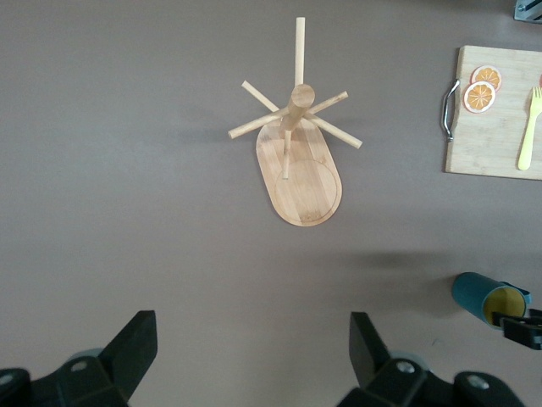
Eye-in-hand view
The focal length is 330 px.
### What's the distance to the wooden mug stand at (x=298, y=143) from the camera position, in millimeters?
618 mm

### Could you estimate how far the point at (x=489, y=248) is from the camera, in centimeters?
66.4 cm

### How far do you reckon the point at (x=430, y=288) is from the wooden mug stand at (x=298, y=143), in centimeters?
39.8 cm

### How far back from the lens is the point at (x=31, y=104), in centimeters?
60.0 cm

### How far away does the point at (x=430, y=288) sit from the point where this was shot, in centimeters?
66.6 cm

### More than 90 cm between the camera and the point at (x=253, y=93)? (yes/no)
No

